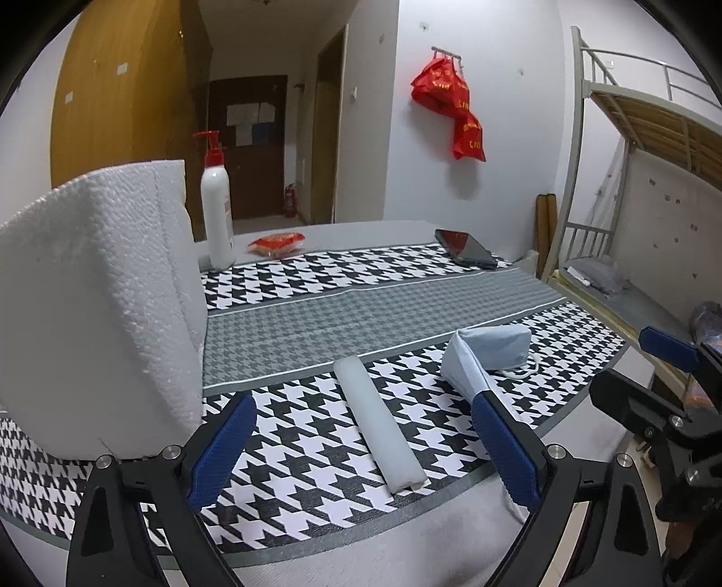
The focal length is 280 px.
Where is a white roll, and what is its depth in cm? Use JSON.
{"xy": [378, 428], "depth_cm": 16.2}
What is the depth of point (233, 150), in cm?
290.1
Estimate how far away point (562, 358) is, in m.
0.24
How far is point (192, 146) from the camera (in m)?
2.03
